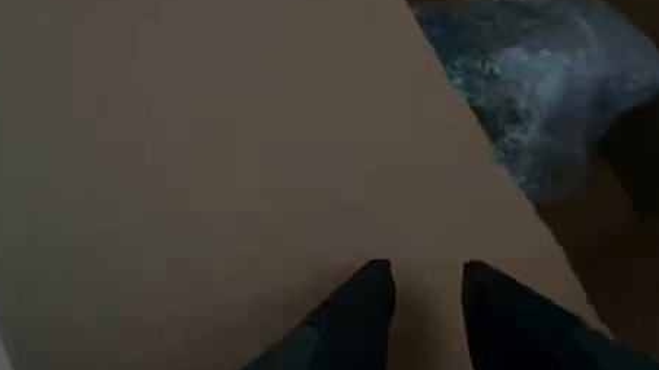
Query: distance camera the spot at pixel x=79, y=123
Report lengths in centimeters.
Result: 12.1cm
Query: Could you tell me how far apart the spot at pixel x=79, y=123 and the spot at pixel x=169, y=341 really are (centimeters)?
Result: 5.7cm
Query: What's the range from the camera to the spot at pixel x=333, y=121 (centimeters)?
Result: 12.2cm
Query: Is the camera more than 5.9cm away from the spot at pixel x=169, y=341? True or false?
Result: True
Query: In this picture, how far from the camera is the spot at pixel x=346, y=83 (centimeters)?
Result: 12.4cm
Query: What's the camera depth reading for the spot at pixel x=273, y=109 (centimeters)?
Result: 12.2cm
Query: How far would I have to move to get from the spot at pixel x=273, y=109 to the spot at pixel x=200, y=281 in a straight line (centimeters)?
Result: 4.5cm
